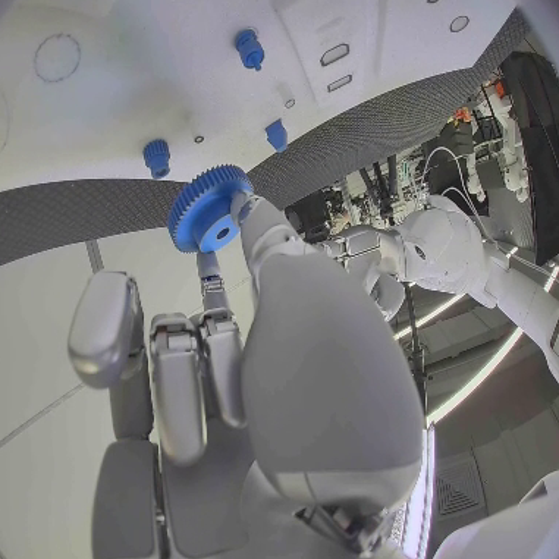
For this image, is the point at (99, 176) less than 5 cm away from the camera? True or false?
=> false
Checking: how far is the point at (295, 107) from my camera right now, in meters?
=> roughly 0.182 m
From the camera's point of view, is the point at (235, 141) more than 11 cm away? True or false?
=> true
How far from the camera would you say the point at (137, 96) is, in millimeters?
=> roughly 85 mm
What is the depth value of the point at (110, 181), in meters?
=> roughly 0.143 m
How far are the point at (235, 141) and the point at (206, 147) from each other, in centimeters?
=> roughly 3.4 cm
